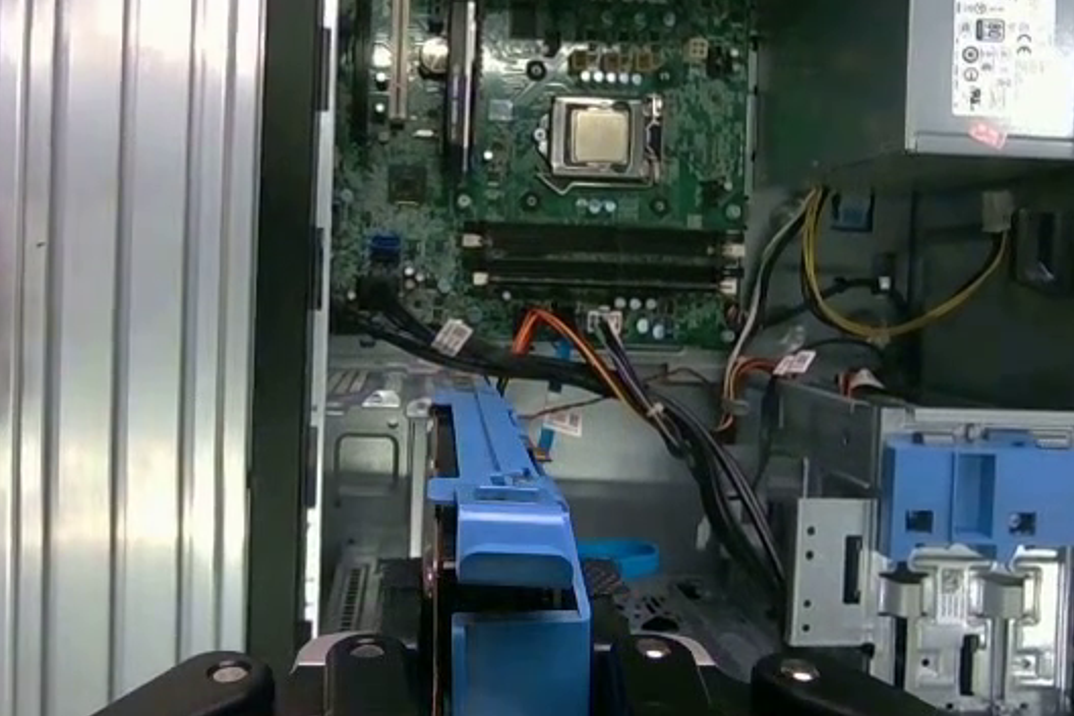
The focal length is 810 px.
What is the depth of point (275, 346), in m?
0.307
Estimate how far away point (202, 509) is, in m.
0.480
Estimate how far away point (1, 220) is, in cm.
47.7
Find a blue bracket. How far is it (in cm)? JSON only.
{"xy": [997, 495], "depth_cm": 31.9}
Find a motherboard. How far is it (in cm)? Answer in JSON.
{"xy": [544, 149], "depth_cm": 46.6}
